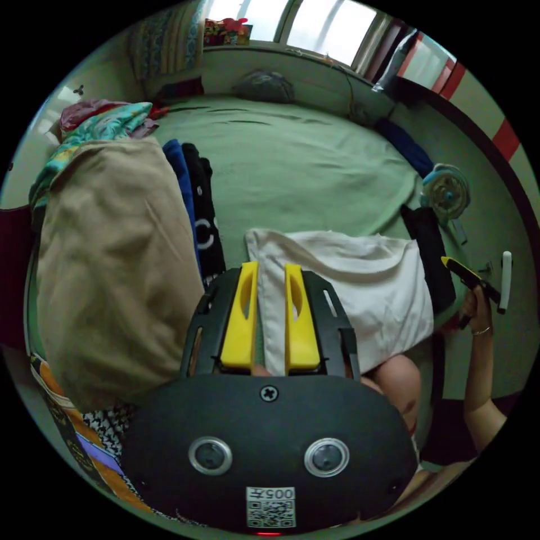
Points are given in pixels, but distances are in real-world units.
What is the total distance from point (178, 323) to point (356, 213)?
0.560 metres

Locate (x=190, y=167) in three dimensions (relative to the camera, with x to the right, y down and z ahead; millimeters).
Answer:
(-151, -198, 229)

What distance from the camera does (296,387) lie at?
0.161 feet

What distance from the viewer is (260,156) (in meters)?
0.461

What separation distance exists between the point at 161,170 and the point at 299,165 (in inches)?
18.38

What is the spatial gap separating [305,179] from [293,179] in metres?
0.045

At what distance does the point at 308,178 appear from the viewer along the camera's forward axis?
46.5cm

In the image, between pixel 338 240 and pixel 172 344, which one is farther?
pixel 338 240

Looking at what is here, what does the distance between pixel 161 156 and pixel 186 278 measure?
0.222 meters

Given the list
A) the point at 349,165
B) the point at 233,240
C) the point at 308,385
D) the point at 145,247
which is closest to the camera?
the point at 308,385

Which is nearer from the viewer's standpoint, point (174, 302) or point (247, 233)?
point (174, 302)

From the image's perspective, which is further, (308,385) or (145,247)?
(145,247)

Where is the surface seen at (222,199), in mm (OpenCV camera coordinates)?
(-129, -192, 366)

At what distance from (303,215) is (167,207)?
12.94 inches

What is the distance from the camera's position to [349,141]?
0.713 meters

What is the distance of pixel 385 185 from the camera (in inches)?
22.82

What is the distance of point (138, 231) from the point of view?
0.155 meters

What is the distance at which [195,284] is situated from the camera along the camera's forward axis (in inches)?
7.57

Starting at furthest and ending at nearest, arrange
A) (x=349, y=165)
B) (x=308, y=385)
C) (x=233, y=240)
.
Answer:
(x=349, y=165) → (x=233, y=240) → (x=308, y=385)

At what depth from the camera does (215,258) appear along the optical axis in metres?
0.254

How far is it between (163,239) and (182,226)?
0.033m

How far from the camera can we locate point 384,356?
34.1 cm

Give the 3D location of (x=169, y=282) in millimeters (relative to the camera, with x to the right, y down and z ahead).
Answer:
(-128, 9, 171)
